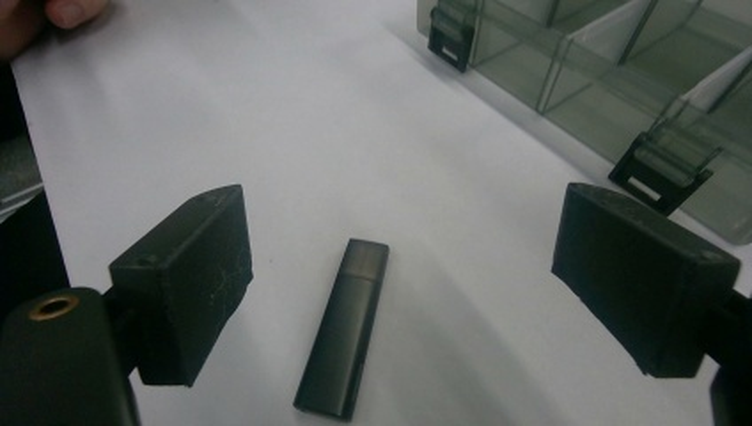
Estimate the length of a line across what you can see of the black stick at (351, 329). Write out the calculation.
True size ~ 1.7 cm
Endpoints: (321, 320), (370, 336)
Apparent size = sqrt((370 - 321)**2 + (336 - 320)**2) = 52 px
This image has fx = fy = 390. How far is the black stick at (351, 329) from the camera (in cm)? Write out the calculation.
Distance = focal length * true size / apparent size = 390 * 1.7 / 52 = 12.8 cm
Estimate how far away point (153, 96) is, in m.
0.210
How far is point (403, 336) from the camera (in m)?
0.132
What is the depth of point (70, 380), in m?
0.048
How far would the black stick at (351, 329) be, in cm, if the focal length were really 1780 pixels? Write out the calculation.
Distance = focal length * true size / apparent size = 1780 * 1.7 / 52 = 58.2 cm
